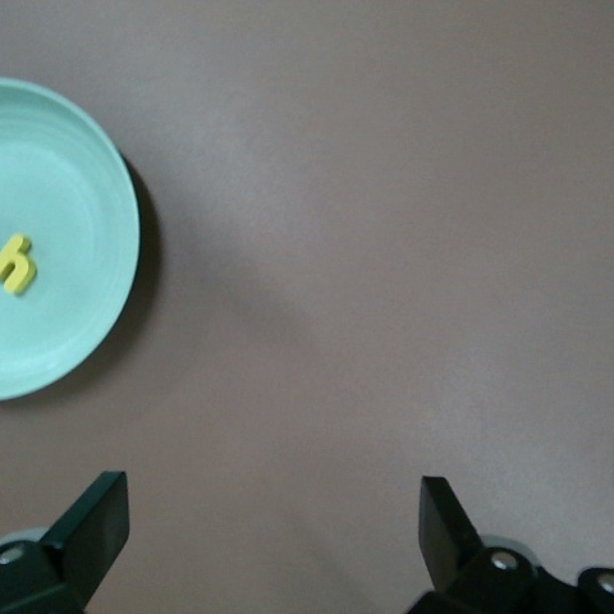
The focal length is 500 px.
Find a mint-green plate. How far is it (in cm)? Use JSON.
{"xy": [1, 150], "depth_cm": 32.7}
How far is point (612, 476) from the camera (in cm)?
30.8
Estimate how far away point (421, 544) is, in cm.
14.6
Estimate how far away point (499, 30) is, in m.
0.321
